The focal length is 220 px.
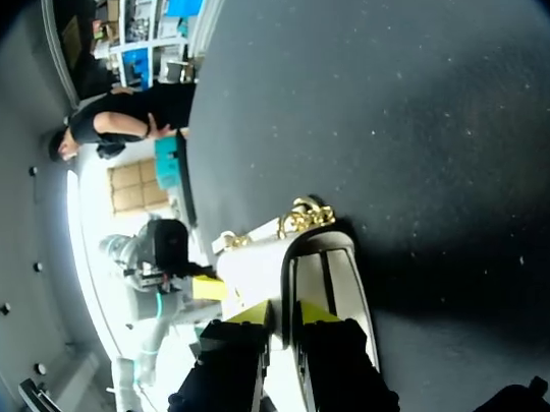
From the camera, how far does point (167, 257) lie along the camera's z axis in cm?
28.9

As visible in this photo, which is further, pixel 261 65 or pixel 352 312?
pixel 261 65

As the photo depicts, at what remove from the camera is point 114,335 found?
6.416 ft

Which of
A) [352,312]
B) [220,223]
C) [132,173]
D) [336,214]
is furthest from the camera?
[132,173]

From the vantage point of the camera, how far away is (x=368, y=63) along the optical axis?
0.081 metres

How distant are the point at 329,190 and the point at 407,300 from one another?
77mm

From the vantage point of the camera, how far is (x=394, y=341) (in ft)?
0.297

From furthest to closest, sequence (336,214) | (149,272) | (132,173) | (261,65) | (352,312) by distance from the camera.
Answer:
(132,173) > (149,272) > (261,65) > (336,214) > (352,312)

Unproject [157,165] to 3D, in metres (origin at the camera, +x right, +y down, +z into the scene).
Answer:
(-0.815, -0.291, 1.323)

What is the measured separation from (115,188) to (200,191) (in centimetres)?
303.3

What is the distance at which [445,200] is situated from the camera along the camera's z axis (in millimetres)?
64

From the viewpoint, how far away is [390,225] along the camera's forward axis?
91 mm

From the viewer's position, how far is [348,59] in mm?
90

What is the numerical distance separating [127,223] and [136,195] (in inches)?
16.90

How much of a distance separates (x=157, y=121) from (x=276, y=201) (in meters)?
1.006

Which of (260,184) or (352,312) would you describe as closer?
(352,312)

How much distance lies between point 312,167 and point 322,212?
30 millimetres

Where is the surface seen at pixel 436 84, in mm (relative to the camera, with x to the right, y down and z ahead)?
(61, -48, 56)

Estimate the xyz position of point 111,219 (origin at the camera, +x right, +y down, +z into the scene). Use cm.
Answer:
(-244.7, 15.3, 255.0)

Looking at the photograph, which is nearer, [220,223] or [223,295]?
[223,295]

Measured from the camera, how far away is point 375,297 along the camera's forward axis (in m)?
0.104

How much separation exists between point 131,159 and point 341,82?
3648 mm

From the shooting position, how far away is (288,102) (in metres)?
0.145
